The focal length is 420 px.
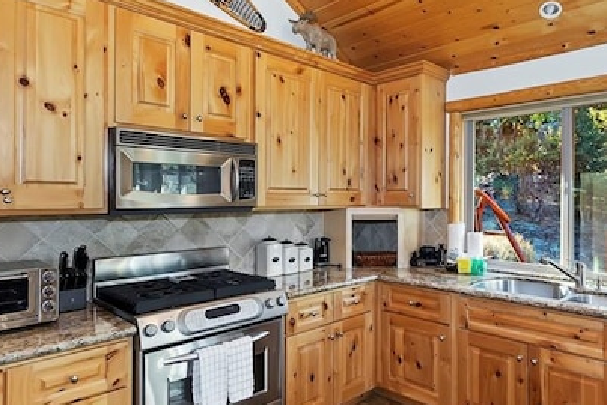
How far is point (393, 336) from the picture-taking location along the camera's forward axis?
294 cm

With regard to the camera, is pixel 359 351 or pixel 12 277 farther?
pixel 359 351

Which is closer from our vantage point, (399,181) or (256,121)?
(256,121)

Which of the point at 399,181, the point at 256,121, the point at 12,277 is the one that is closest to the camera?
the point at 12,277

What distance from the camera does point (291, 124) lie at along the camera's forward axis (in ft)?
9.34

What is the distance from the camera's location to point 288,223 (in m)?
3.32

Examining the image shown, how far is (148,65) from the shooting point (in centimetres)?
227

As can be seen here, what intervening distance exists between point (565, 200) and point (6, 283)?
3.18 metres

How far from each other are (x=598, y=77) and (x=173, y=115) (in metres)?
2.60

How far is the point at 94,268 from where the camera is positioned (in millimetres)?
2422

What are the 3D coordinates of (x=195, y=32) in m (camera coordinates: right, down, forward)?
(-0.58, -0.95, 2.42)

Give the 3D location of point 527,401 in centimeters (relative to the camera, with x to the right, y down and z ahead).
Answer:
(128, 113, 223)

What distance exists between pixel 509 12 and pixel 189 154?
7.13 ft

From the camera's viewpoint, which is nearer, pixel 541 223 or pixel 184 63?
pixel 184 63

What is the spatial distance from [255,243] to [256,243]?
0.01 meters

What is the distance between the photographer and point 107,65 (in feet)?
7.05

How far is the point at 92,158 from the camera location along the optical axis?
212 cm

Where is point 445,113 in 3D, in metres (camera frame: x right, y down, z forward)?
(1.18, -0.73, 3.30)

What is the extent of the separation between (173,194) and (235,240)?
80 cm

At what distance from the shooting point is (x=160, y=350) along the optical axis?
1.99 metres

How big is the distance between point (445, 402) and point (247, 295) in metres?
1.49

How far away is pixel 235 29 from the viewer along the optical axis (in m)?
2.54

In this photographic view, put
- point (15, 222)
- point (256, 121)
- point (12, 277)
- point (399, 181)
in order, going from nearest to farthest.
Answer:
point (12, 277)
point (15, 222)
point (256, 121)
point (399, 181)
